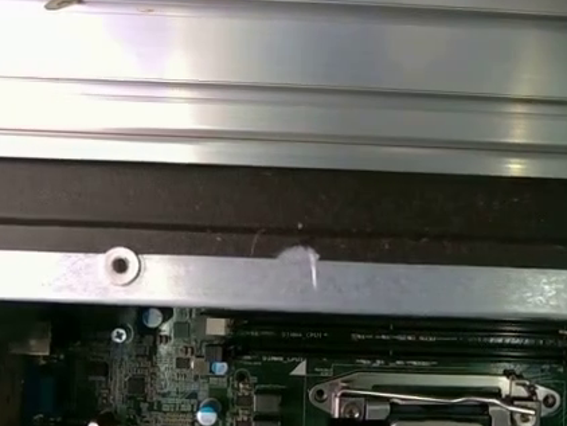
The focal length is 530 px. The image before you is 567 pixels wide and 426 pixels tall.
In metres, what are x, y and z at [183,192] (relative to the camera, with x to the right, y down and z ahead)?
(-0.013, -0.003, 0.068)

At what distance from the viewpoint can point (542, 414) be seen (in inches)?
8.28

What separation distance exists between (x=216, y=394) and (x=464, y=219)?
17.4 cm

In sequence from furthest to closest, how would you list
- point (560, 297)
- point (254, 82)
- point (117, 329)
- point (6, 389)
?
point (254, 82) > point (117, 329) > point (6, 389) > point (560, 297)

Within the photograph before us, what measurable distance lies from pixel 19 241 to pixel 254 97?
0.193m

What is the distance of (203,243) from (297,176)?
0.015m

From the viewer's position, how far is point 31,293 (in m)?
0.071

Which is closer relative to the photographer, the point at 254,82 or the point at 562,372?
the point at 562,372

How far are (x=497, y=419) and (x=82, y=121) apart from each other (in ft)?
0.742

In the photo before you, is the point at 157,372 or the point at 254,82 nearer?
the point at 157,372

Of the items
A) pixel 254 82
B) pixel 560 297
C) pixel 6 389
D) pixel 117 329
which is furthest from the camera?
pixel 254 82

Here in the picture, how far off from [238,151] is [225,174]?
189 mm

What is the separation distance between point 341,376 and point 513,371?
0.071m

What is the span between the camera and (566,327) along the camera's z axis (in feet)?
0.673

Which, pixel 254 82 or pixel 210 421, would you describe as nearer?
pixel 210 421

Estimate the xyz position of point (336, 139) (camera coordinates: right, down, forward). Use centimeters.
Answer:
(2.6, -3.5, 25.4)

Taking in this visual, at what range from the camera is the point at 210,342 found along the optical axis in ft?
0.681

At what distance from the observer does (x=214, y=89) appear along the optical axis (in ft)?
0.833

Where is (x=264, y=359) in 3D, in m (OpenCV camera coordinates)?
(-0.008, 0.059, 0.216)

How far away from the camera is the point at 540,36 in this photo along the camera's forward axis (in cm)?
24.6

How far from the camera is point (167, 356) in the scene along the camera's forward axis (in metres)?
0.218

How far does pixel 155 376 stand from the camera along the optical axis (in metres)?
0.218

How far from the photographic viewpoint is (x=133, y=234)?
0.070 metres
